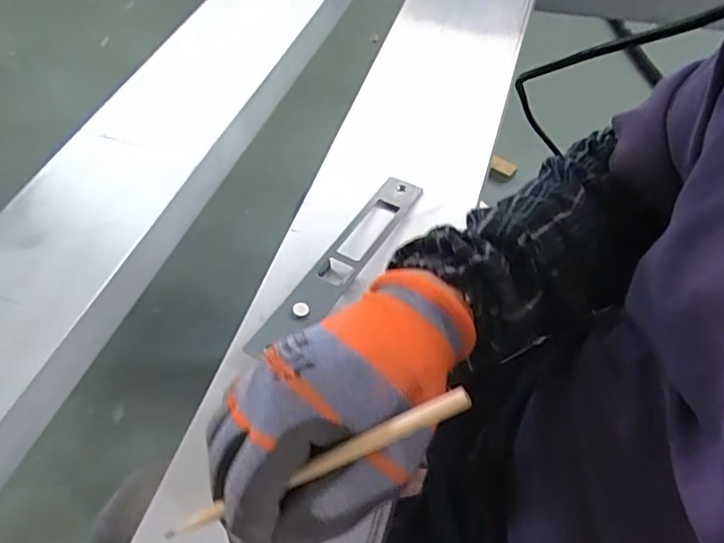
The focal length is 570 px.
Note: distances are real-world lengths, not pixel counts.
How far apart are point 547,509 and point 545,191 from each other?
0.194 metres

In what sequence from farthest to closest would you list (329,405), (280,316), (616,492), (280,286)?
(280,286), (280,316), (616,492), (329,405)

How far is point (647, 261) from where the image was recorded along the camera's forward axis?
31.2 cm

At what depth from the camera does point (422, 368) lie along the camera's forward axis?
27.3 centimetres

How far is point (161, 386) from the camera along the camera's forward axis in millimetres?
1126

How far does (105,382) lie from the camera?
1039 mm

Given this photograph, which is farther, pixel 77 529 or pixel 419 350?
pixel 77 529

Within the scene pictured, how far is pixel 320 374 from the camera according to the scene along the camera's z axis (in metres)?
0.257

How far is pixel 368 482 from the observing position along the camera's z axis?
25.3 centimetres

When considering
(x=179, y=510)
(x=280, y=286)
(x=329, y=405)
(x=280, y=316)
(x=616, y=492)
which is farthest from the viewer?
(x=280, y=286)

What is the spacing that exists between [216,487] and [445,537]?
180mm

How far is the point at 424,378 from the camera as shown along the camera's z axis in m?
0.272

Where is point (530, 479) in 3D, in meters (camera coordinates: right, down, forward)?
(0.097, 0.120, 0.335)

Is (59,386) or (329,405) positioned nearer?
(329,405)

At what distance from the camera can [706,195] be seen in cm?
26.9

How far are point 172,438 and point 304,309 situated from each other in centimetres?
83.7

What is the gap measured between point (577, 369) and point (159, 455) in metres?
0.981

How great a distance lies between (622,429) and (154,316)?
937mm

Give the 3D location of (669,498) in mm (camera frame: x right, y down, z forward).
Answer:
(138, 102, 265)

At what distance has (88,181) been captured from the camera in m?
0.606

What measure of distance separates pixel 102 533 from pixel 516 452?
341 millimetres

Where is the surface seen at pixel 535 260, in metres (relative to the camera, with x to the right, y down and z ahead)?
(0.096, -0.006, 0.324)
